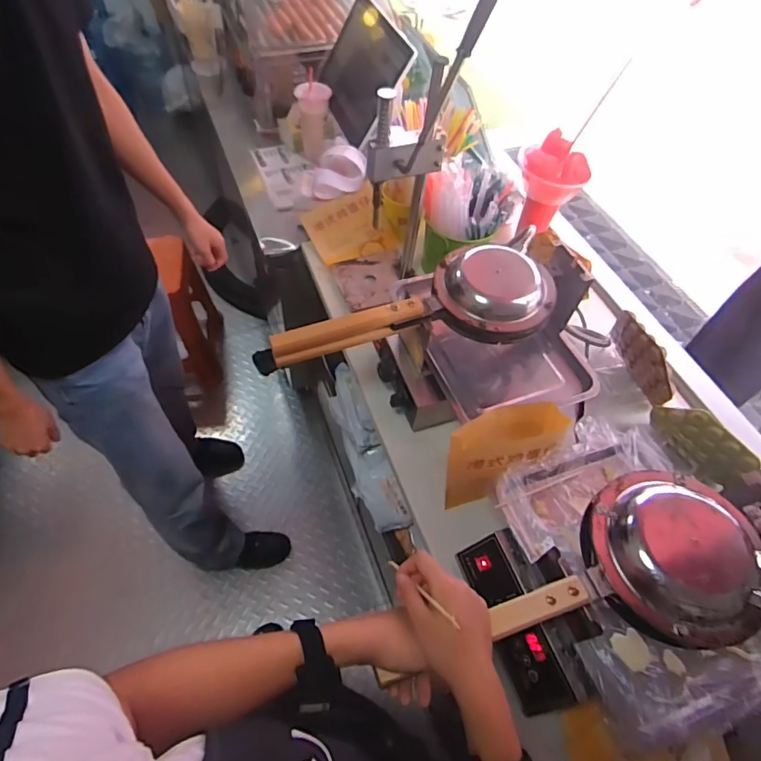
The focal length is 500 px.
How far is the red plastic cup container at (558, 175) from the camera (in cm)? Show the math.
Endpoints: (584, 154), (516, 234)
Actual size ≈ 22.7 cm
Size in pixels = √((584 - 516)² + (234 - 154)²) = 105 px
Distance = focal length · actual size / size in pixels = 500 · 22.7 / 105 = 108.1 cm
